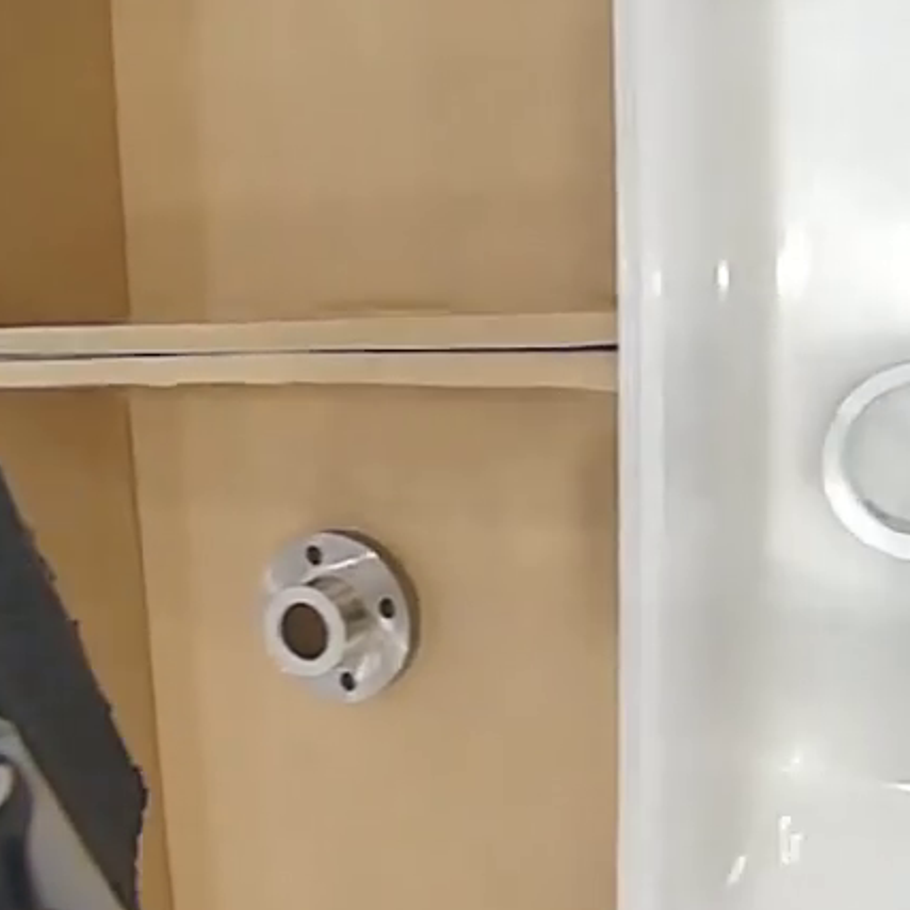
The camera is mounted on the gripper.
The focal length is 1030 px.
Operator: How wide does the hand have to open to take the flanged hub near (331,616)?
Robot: 0.047 m
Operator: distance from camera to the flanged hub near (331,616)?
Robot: 0.308 m
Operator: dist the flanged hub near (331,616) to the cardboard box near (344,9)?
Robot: 0.181 m
